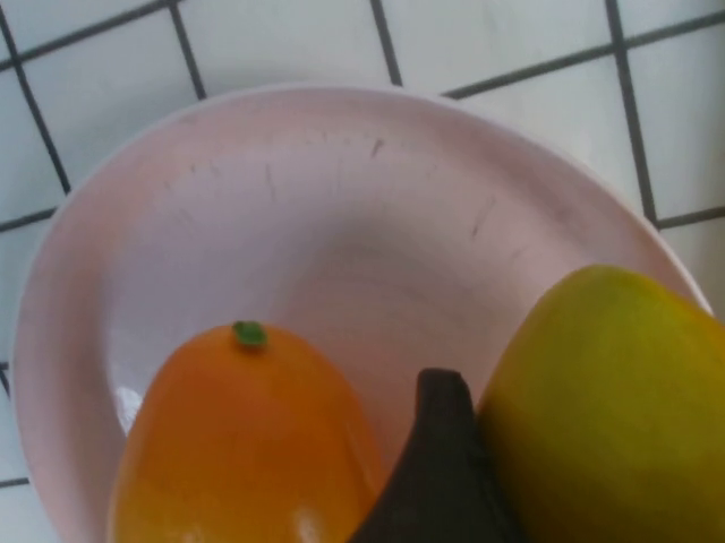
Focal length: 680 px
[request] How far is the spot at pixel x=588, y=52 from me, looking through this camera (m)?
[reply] 0.148
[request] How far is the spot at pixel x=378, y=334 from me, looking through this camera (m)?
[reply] 0.176
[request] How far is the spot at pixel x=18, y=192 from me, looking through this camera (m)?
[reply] 0.194
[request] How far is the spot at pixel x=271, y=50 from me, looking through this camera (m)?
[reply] 0.165
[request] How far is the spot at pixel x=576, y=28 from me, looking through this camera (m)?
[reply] 0.148
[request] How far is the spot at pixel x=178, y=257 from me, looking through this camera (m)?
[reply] 0.183
